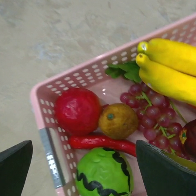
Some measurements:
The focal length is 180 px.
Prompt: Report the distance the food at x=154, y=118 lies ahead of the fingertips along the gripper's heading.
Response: 3.3 in

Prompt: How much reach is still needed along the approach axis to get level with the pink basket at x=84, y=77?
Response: 5.8 in

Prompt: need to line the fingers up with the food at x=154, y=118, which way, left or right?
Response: right

